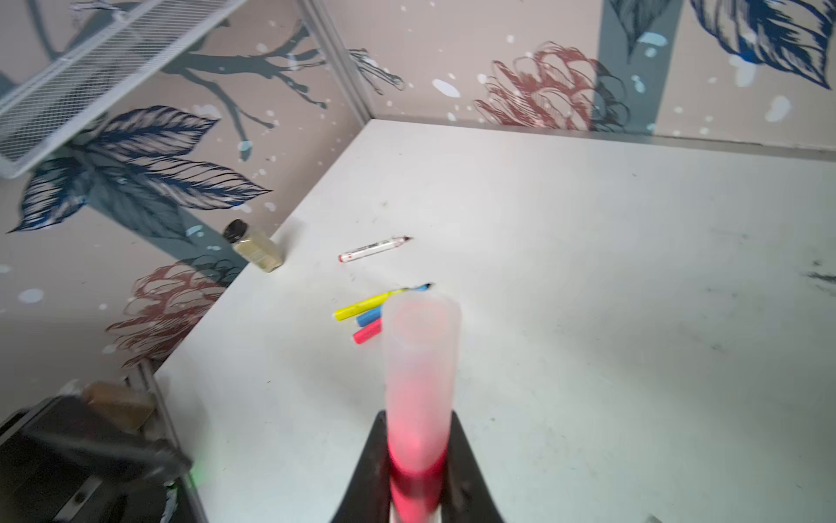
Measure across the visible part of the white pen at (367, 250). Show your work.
Physical size: about 13.2 cm
Edges: (339, 260), (410, 237)
Apparent size = sqrt((410 - 339)^2 + (260 - 237)^2) = 75 px
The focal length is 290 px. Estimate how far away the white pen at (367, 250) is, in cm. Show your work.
Distance from the camera = focal length * physical size / apparent size = 290 * 13.2 / 75 = 51.0 cm
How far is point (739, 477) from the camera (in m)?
0.23
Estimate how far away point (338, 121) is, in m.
0.77
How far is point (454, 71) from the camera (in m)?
0.56
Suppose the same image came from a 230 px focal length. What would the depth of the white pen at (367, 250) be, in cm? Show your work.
Distance from the camera = focal length * physical size / apparent size = 230 * 13.2 / 75 = 40.5 cm
